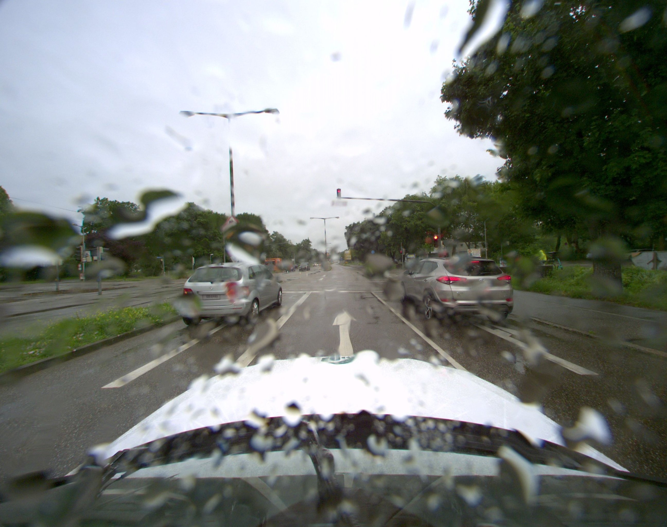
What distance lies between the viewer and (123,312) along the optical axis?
21.5ft

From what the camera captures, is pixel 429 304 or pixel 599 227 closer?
pixel 429 304

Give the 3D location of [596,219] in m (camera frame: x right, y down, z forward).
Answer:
(8.42, -1.37, 8.14)

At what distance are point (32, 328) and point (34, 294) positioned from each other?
945 inches

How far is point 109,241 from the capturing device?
4674 cm

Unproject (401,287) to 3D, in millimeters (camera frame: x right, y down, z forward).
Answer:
(2309, 903, 9096)

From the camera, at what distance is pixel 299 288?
50.5 feet

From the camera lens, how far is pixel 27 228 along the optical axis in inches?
1735

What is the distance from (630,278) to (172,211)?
7025cm

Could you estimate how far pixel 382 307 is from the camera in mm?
8357

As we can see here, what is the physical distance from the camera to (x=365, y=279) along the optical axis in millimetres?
21408

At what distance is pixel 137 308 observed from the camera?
6814mm

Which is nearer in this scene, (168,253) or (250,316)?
(250,316)

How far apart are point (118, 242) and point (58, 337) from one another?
190 ft

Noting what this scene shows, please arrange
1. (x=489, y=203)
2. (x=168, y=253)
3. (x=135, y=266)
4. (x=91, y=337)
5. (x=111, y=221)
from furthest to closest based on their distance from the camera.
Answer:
(x=111, y=221)
(x=168, y=253)
(x=489, y=203)
(x=135, y=266)
(x=91, y=337)

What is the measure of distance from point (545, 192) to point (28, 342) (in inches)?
591

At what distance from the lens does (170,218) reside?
56431 mm

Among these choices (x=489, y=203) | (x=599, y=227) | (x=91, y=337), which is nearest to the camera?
(x=91, y=337)

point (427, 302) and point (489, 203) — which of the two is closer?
point (427, 302)

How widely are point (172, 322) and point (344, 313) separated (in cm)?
484

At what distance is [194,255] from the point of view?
187 feet

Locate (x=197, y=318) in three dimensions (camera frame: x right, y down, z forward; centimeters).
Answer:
(-337, 135, 600)

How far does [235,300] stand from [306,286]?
34.5ft
